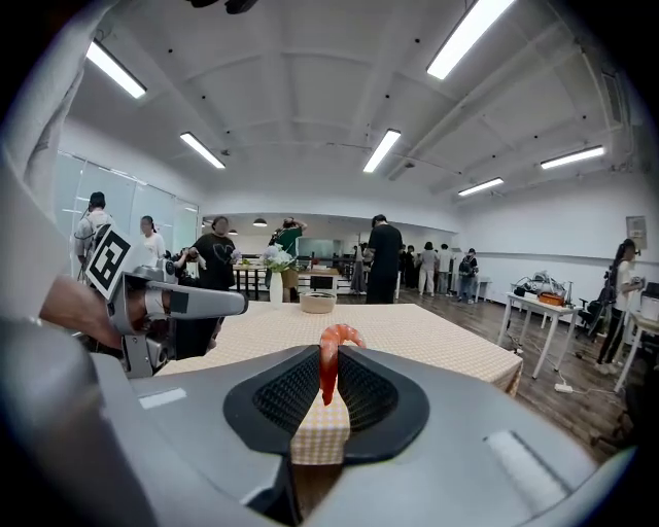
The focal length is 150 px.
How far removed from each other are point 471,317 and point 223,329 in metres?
3.883

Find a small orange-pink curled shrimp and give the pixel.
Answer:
(331, 362)

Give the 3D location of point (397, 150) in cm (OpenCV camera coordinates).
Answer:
(157.8, -265.8, 294.4)

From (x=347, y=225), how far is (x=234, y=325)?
5426 mm

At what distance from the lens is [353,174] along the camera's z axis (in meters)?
3.953

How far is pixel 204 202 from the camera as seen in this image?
11.490ft

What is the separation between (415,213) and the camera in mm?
4219

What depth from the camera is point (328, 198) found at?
392.5cm

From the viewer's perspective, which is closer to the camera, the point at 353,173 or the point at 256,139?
the point at 256,139

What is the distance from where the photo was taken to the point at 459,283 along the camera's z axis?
3896 mm

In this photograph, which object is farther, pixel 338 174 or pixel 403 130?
pixel 338 174

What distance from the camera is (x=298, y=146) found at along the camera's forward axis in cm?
312.8

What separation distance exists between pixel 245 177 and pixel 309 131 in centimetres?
214.8

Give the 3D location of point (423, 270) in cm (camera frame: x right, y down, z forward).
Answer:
(295.1, 14.0, 444.9)

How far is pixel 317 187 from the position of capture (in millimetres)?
3872

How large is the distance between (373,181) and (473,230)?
136.29 inches

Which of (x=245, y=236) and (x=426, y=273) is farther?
(x=245, y=236)

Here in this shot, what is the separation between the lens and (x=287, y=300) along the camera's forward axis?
2.757 meters
